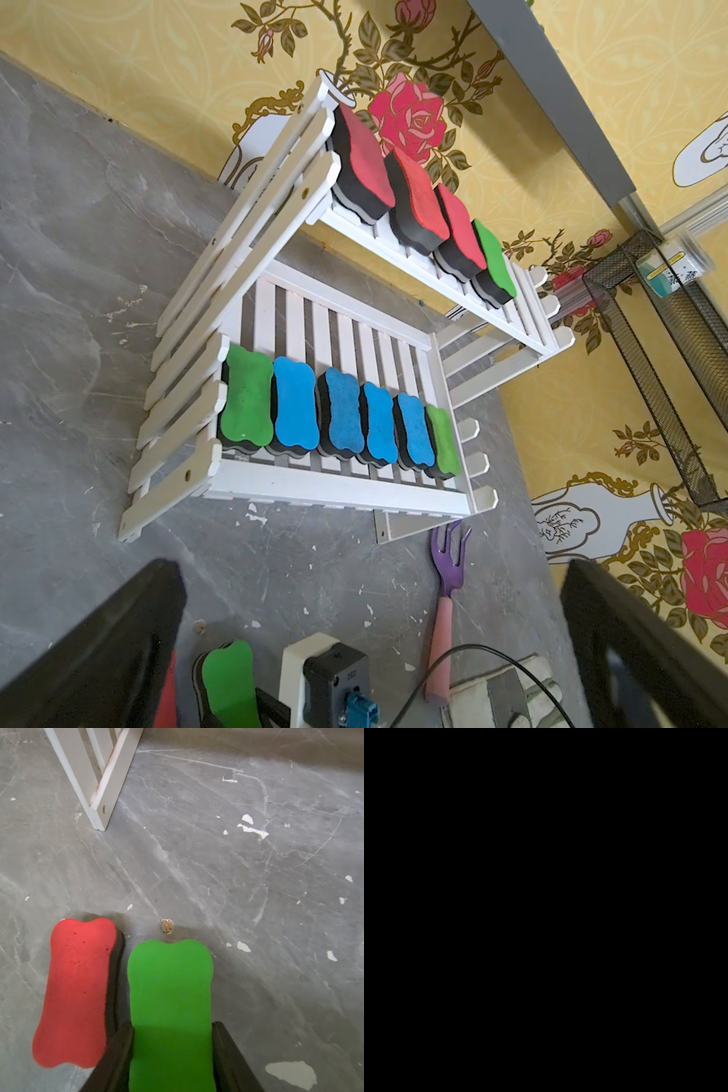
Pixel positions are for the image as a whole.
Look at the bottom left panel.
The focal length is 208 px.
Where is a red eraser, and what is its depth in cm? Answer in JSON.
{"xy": [77, 991], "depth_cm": 10.7}
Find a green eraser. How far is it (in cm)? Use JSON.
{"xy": [169, 984], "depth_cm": 9.0}
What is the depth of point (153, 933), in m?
0.14
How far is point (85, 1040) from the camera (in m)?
0.10
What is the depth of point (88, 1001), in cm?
10.5
